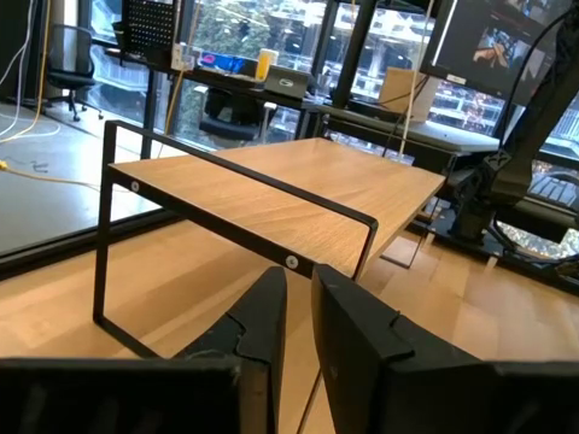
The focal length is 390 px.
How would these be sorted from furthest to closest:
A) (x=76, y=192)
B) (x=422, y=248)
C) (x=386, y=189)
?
(x=76, y=192) > (x=422, y=248) > (x=386, y=189)

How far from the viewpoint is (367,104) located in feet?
3.998

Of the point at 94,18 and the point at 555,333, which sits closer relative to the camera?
the point at 555,333

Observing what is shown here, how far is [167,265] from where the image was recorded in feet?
1.449

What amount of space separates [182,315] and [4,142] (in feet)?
10.813

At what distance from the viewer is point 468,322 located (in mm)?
508

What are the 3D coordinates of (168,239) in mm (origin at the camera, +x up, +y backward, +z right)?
(-29, -499, -159)

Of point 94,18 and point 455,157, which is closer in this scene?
point 455,157

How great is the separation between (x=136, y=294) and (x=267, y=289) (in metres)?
0.335

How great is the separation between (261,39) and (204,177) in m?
3.214

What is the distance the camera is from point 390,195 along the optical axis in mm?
402

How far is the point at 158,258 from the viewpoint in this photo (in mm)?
451

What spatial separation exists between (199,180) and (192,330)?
0.481 ft

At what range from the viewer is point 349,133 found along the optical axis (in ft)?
3.887

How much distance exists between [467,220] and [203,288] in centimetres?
51.3

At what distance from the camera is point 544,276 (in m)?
0.691

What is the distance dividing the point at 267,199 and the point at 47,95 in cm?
436.2

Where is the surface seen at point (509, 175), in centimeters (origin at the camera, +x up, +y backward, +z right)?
(6.8, -66.9, 35.7)

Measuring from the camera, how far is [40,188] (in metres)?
2.296

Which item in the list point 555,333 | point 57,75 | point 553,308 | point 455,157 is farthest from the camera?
point 57,75

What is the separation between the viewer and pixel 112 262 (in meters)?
0.419

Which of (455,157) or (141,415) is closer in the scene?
(141,415)

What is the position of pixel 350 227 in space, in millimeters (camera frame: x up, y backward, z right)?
(-7, -277, 41)
